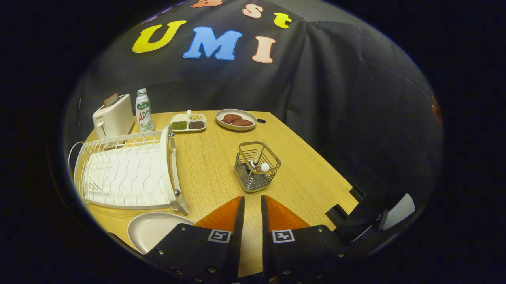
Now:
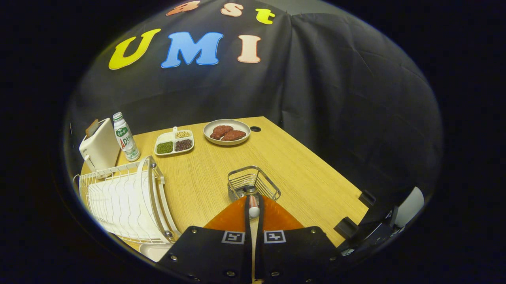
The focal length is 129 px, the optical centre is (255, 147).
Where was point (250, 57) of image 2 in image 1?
[263, 57]
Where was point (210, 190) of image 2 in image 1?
[217, 163]
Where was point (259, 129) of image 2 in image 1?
[265, 122]
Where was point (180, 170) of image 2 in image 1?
[192, 146]
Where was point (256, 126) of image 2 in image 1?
[262, 119]
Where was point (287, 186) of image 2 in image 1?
[286, 169]
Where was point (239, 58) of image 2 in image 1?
[254, 57]
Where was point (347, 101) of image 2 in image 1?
[348, 106]
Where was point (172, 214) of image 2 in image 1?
[180, 181]
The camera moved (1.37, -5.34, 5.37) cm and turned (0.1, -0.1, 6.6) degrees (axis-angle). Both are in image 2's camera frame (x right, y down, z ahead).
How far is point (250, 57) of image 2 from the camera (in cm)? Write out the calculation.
In image 1: (263, 57)
Lens distortion: too large to triangulate
Depth: about 65.0 cm
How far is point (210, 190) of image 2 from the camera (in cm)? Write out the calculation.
In image 1: (217, 163)
Lens distortion: too large to triangulate
Depth: about 27.0 cm
